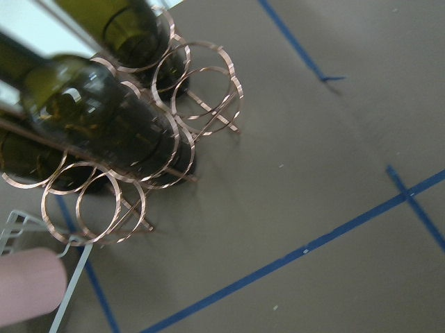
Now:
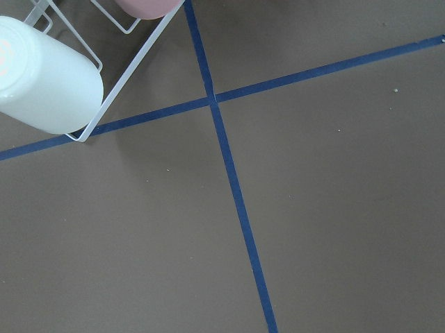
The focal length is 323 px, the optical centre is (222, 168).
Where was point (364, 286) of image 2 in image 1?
out of view
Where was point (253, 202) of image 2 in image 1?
out of view
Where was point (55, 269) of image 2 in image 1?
out of view
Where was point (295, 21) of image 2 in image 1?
[172, 264]
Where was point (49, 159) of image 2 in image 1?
out of view
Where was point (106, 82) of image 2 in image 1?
out of view
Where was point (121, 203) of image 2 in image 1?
out of view
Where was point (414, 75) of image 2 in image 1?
[284, 293]
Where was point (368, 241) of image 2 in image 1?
out of view
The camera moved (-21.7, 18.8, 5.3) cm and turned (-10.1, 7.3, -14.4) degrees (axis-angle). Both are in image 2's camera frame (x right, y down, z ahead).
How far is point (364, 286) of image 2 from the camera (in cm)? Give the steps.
In image 1: out of view, so can't triangulate
Depth ≈ 34.8 cm
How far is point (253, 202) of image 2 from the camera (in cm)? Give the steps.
In image 1: out of view, so can't triangulate
Depth ≈ 35.5 cm
